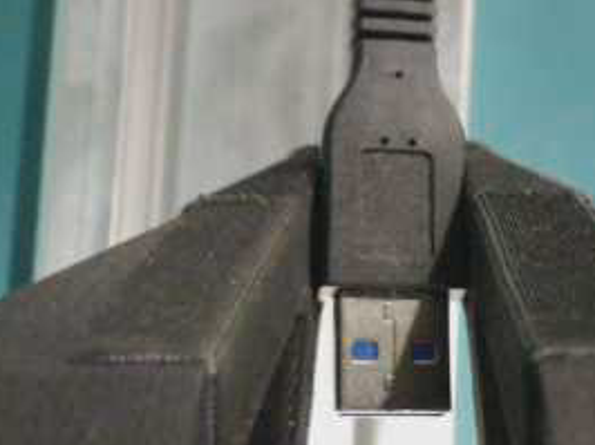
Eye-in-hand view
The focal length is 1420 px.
- the USB plug at (397, 188) → the spot at pixel (271, 135) length: 5.0 centimetres
- viewer distance to the USB plug at (397, 188): 15.3 centimetres
- depth of the spot at pixel (34, 244): 22.3 centimetres
- closest between the spot at pixel (267, 191) and the spot at pixel (271, 135): The spot at pixel (267, 191)
- the spot at pixel (197, 372) camera range: 8.7 centimetres
